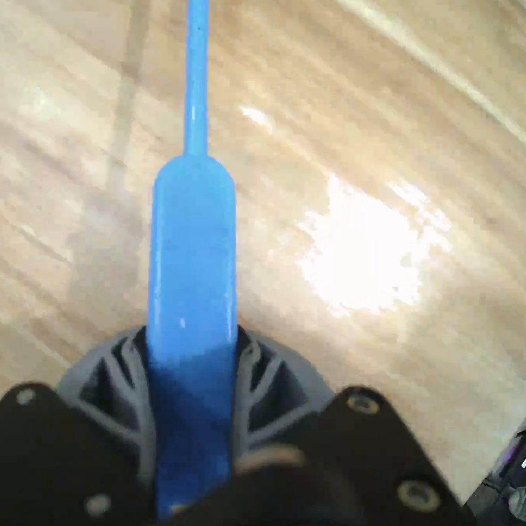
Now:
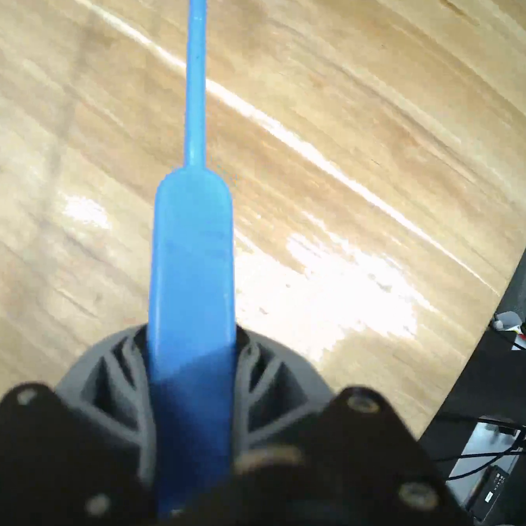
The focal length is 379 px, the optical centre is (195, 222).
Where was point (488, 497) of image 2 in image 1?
[525, 462]
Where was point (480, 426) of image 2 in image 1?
hidden
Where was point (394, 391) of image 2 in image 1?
[497, 368]
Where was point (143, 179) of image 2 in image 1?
[139, 57]
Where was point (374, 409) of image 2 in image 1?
on the gripper
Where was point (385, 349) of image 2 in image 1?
[490, 310]
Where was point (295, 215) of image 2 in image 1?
[369, 111]
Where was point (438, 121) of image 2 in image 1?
out of view
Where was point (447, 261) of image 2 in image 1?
out of view
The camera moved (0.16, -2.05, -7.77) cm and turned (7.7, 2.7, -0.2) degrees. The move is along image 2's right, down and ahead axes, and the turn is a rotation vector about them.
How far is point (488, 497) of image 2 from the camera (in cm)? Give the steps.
Same point in image 1: (525, 462)
Lens distortion: too large to triangulate
Estimated depth: about 56.6 cm
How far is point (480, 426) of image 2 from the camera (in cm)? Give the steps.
Same point in image 1: hidden, so can't triangulate
Estimated depth: about 60.4 cm
